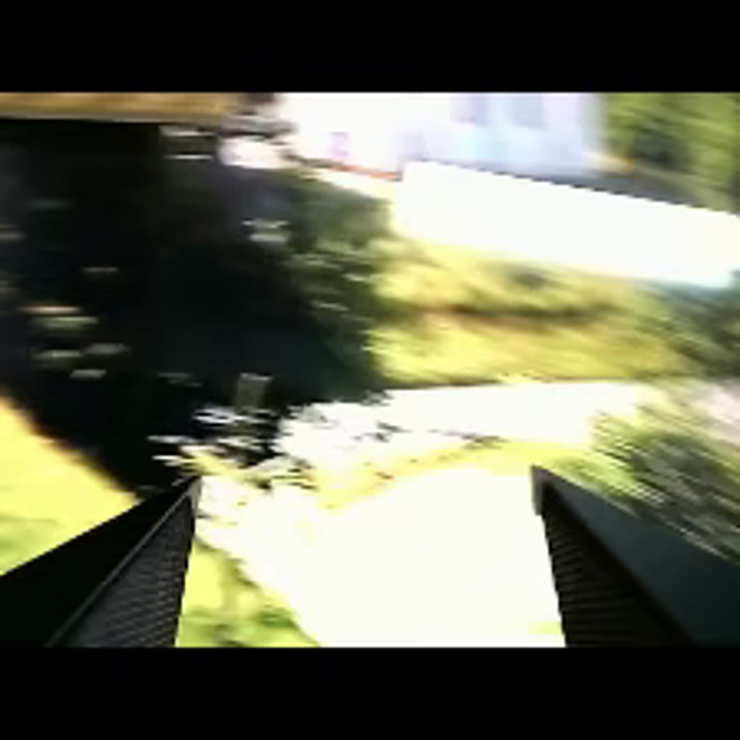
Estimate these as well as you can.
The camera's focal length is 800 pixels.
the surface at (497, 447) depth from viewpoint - 406 millimetres
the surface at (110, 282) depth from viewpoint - 397 millimetres
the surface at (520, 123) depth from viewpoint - 421 millimetres
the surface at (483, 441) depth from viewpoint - 406 millimetres
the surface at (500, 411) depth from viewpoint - 407 millimetres
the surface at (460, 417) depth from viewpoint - 406 millimetres
